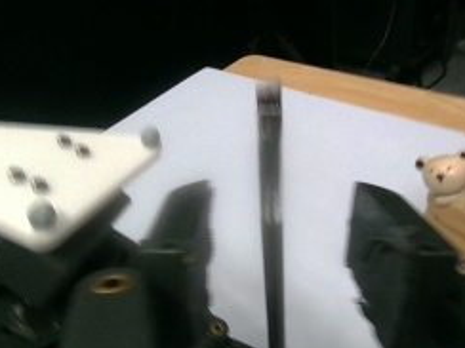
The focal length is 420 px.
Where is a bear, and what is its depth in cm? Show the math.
Pixel: (446, 168)
Endpoints: (443, 157), (446, 205)
Size in the image = √((446 - 443)² + (205 - 157)²) = 48 px
Real size ≈ 3.1 cm
Distance from the camera = focal length × real size / size in the image = 420 × 3.1 / 48 = 27.1 cm
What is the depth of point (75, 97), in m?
1.157
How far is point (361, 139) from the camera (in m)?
0.451
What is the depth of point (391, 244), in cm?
8.2
